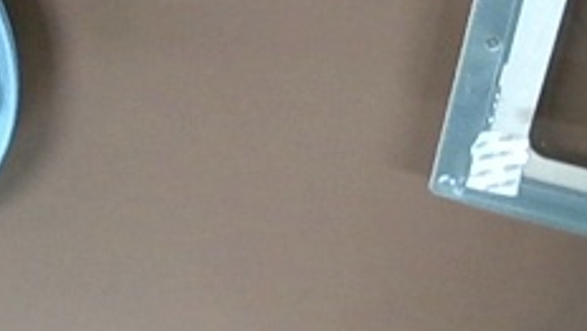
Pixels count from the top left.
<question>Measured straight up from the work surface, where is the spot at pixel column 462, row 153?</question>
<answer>3.5 cm</answer>
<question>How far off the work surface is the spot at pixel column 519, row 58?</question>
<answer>3.5 cm</answer>
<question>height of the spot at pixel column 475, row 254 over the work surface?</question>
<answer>0.0 cm</answer>
